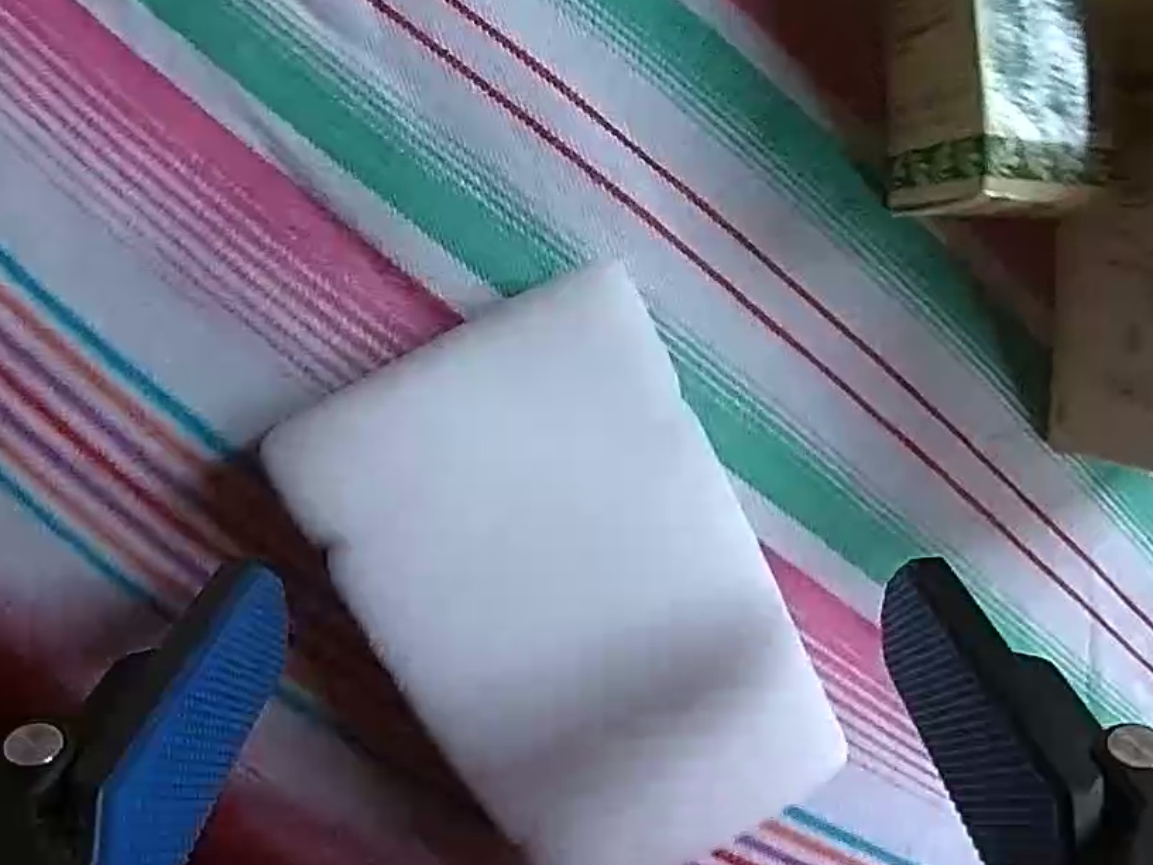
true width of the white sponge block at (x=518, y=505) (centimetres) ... 6
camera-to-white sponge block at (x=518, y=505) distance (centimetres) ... 13
